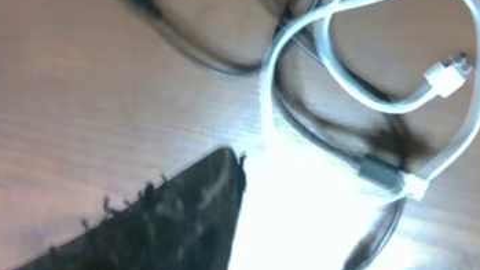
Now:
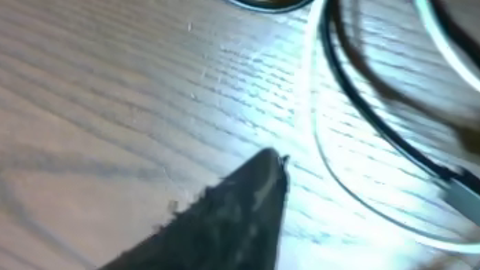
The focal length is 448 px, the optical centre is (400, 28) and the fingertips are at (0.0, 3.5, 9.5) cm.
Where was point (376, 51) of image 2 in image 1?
[312, 98]
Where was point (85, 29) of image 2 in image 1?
[116, 118]
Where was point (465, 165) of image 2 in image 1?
[369, 153]
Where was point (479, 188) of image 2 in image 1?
[377, 162]
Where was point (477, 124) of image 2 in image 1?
[376, 132]
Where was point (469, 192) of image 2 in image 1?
[373, 167]
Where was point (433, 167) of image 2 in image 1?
[351, 157]
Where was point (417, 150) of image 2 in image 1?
[340, 149]
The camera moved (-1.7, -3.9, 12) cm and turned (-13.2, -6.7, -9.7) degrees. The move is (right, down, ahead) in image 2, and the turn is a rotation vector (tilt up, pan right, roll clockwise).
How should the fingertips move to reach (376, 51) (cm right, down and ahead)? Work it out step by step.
Same point in image 1: (312, 98)
Lens distortion: small
With the camera's turn undone = (312, 98) rotated by (13.2, 6.7, 9.7) degrees = (364, -17)
Parallax in y = -17 − 51 = -68 px
Pixels from centre = -17 − 28 = -45 px
Depth = (focal length × move down − pixels from centre × move ahead) / parallax = (448 × (-3.9) − (-45) × 12) / (-68) = (-1747.2 − (-540)) / (-68) = -1207.2 / (-68) = 17.8 cm
Right of the camera = (x − centre x) × depth / focal length = (376 − 400) × 17.8 / 448 = -1.0 cm
Down from the camera = (y − centre y) × depth / focal length = (51 − 28) × 17.8 / 448 = 0.9 cm
Offset = (right, down, depth) − fingertips = (-1.0, 0.9, 17.8) − (0.0, 3.5, 9.5) = (-1.0, -2.6, 8.3) cm
Would the fingertips close on that exact spot? no
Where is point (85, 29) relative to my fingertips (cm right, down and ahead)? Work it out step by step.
Same point in image 1: (116, 118)
Lens distortion: small
With the camera's turn undone = (116, 118) rotated by (13.2, 6.7, 9.7) degrees = (185, -30)
Parallax in x = 185 − 85 = 100 px
Pixels from centre = 185 − 400 = -215 px
Depth = (focal length × move right − pixels from centre × move ahead) / parallax = (448 × (-1.7) − (-215) × 12) / 100 = (-761.6 − (-2580)) / 100 = 1818.4 / 100 = 18.2 cm
Right of the camera = (x − centre x) × depth / focal length = (85 − 400) × 18.2 / 448 = -12.8 cm
Down from the camera = (y − centre y) × depth / focal length = (29 − 28) × 18.2 / 448 = 0.0 cm
Offset = (right, down, depth) − fingertips = (-12.8, 0.0, 18.2) − (0.0, 3.5, 9.5) = (-12.8, -3.5, 8.7) cm
Would the fingertips close on that exact spot? no
